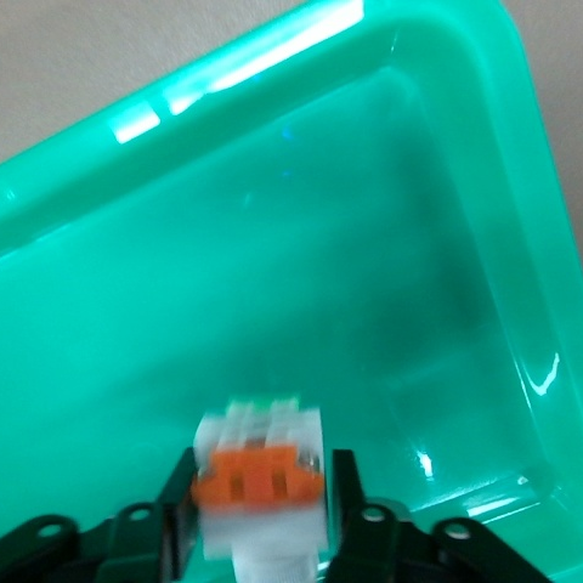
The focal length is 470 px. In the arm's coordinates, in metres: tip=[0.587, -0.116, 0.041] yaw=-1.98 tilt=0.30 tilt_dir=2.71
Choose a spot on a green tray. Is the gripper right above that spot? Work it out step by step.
Green tray: pixel (320, 215)
Where the gripper would land: (268, 474)
Gap right in the picture: about 0.020 m
Gap up in the picture: about 0.080 m
Picture right, in the arm's axes = (cos(yaw), sin(yaw)) = (cos(-1.98), sin(-1.98)) = (-0.398, -0.917)
Picture up, in the arm's axes = (-sin(yaw), cos(yaw)) = (0.917, -0.398)
Move = gap right * picture right + gap up * picture up = 0.020 * (-0.398, -0.917) + 0.080 * (0.917, -0.398) = (0.065, -0.050) m
Goal = tip + move = (0.587, -0.116) + (0.065, -0.050) = (0.652, -0.166) m
Distance to move = sqrt(0.065^2 + (-0.050)^2) = 0.082 m
Lined up (within 0.02 m)? 0.082 >= 0.02, so no
